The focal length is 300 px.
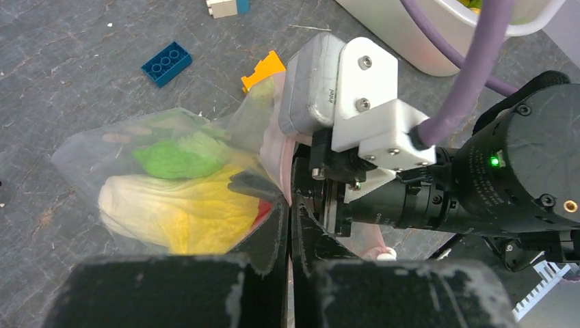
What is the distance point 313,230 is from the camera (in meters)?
0.098

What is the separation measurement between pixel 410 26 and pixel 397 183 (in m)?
0.320

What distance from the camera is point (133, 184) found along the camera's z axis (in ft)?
1.120

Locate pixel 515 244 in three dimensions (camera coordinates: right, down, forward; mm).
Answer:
(313, 113, 416)

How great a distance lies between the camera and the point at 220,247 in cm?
28.8

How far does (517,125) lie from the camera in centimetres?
11.4

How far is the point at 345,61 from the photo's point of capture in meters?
0.120

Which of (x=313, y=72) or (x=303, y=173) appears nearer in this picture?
(x=313, y=72)

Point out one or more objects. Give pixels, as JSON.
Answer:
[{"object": "clear crinkly zip-top bag", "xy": [89, 147]}]

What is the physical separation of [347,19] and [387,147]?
1.511ft

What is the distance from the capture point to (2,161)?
0.380 m

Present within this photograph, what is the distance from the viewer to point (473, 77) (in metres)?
0.087

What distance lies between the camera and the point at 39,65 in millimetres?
417

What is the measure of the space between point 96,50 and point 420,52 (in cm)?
47.9

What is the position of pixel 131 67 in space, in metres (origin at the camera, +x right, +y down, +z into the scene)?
(-0.239, -0.143, 0.431)

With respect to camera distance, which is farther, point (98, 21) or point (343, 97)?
point (98, 21)

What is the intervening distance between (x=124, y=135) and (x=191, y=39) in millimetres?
180

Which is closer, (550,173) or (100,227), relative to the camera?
(550,173)
